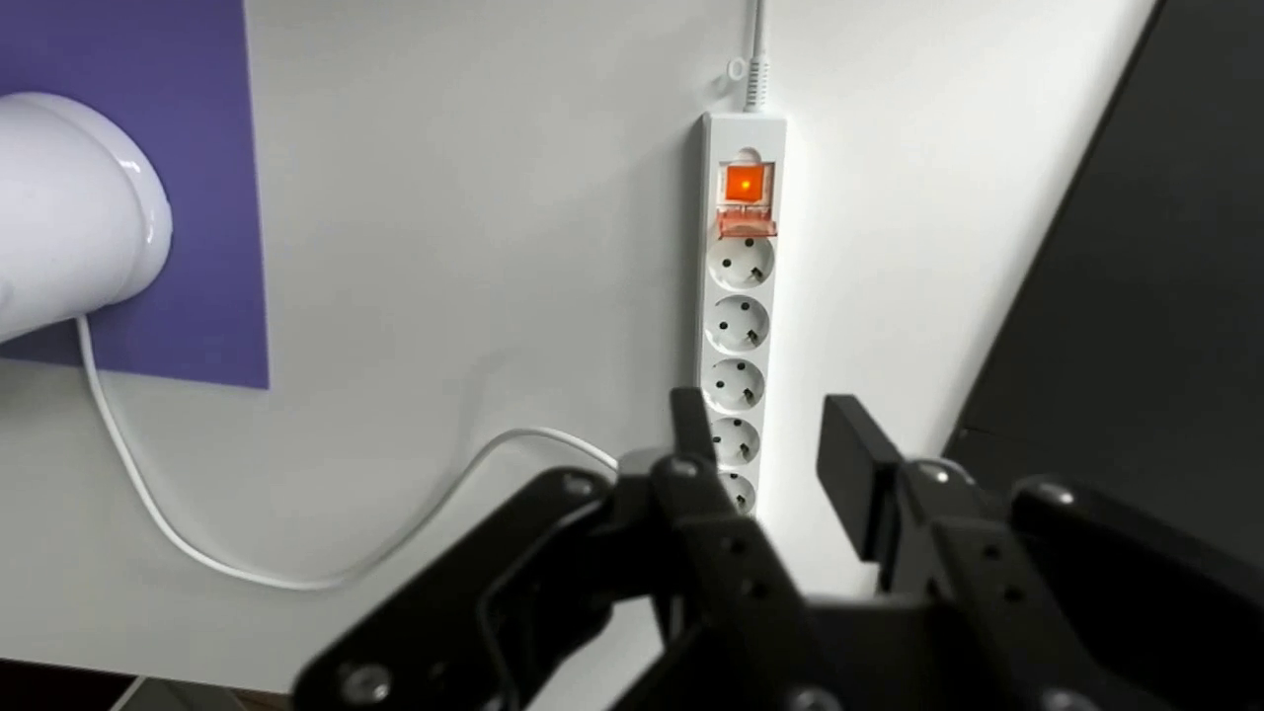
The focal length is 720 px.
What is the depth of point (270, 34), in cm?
43.0
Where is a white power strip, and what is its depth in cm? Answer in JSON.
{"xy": [744, 139], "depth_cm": 41.3}
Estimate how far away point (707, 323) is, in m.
0.47
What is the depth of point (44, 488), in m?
0.55
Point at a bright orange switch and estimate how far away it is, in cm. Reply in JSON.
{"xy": [744, 179], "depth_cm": 42.6}
